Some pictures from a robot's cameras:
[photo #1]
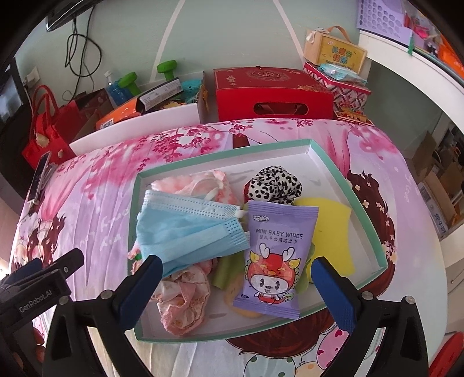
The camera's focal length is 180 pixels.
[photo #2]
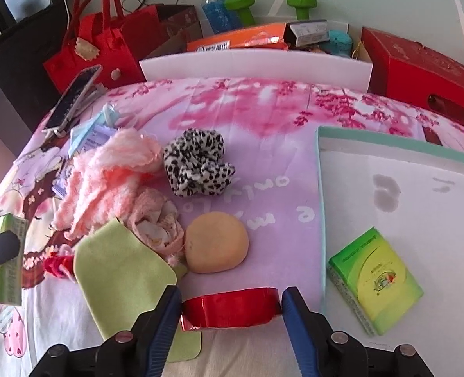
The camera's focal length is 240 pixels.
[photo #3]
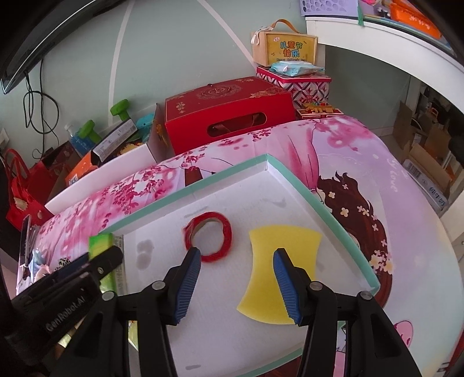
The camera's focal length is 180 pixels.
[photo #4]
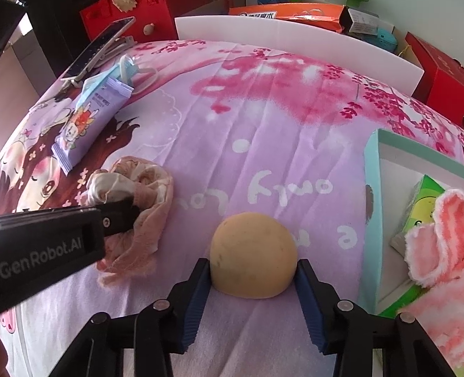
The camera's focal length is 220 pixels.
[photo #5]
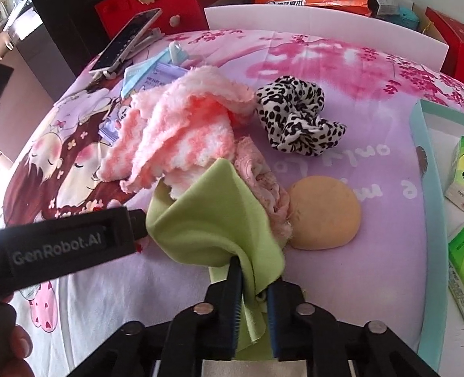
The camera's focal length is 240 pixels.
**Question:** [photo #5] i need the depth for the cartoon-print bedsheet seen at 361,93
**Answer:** Roughly 198 millimetres.

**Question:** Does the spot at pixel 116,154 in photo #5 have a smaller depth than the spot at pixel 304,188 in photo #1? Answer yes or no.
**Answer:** Yes.

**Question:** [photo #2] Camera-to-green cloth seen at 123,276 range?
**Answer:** Roughly 150 millimetres.

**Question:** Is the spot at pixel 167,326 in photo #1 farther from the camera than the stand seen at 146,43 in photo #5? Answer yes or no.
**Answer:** No.

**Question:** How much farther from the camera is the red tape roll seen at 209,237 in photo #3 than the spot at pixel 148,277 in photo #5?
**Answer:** 74 millimetres.

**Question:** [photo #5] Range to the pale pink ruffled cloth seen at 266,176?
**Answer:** Roughly 142 millimetres.

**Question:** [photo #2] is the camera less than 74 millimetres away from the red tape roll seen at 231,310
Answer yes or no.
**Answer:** No.

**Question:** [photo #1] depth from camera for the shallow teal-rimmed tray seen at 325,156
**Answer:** Roughly 254 millimetres.

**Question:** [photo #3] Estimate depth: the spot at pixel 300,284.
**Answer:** Roughly 77 millimetres.

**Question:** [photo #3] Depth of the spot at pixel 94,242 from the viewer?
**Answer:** Roughly 142 millimetres.

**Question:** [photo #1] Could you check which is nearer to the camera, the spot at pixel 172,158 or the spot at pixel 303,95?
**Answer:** The spot at pixel 172,158.

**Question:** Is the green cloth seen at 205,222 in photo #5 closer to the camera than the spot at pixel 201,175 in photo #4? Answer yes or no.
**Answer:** Yes.

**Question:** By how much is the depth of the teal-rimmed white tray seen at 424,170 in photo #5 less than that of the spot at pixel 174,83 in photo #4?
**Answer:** 89 millimetres.

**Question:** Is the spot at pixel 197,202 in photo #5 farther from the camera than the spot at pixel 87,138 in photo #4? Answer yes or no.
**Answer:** No.

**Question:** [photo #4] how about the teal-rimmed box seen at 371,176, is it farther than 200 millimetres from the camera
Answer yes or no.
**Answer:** No.

